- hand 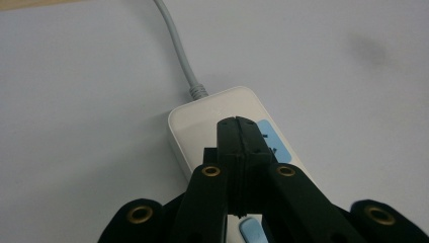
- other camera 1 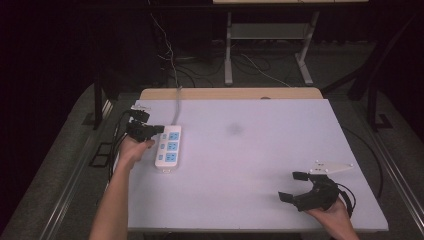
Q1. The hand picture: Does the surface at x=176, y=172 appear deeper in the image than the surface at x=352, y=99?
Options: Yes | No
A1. No

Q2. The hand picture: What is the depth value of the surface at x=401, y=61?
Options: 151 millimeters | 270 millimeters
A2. 270 millimeters

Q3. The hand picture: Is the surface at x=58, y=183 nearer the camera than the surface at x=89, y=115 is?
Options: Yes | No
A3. Yes

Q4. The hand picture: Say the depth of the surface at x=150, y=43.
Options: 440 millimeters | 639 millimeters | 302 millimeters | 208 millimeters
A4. 208 millimeters

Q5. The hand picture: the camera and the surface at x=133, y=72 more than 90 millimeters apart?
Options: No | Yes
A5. Yes

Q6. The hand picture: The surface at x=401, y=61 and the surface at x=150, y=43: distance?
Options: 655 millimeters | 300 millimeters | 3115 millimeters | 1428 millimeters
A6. 300 millimeters

